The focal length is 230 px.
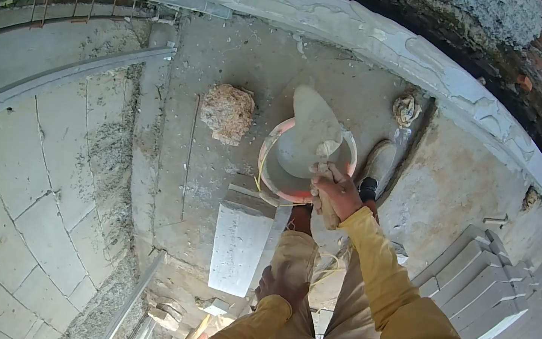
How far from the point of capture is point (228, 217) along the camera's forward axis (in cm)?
81.7

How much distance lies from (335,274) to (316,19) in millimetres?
1174

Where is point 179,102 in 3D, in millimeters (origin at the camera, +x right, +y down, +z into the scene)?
(-370, -264, 851)

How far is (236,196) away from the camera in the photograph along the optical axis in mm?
831

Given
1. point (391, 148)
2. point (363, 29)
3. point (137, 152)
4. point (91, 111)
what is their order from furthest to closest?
point (137, 152), point (391, 148), point (91, 111), point (363, 29)

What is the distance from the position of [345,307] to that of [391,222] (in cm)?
55.3

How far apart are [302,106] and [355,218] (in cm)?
24.9

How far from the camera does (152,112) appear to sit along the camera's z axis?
2.754 feet

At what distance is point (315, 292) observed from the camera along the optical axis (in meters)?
1.228

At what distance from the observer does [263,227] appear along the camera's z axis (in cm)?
81.6

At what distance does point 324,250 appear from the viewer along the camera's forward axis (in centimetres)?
112.3

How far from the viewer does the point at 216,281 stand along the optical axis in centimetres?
102.5

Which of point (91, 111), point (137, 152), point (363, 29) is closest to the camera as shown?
point (363, 29)

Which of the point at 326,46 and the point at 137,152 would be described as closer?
the point at 326,46

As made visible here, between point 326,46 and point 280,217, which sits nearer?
point 326,46

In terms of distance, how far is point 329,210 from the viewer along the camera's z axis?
0.432 metres

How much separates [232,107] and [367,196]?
0.558m

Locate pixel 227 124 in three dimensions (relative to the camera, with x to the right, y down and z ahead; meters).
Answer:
(-0.125, -0.129, 0.651)

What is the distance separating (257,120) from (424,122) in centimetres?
64.8

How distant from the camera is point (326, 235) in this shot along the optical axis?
1.079m

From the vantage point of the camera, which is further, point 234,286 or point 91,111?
point 234,286

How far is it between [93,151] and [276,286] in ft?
2.590

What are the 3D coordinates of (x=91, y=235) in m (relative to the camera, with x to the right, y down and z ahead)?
(-0.829, 0.335, 0.808)
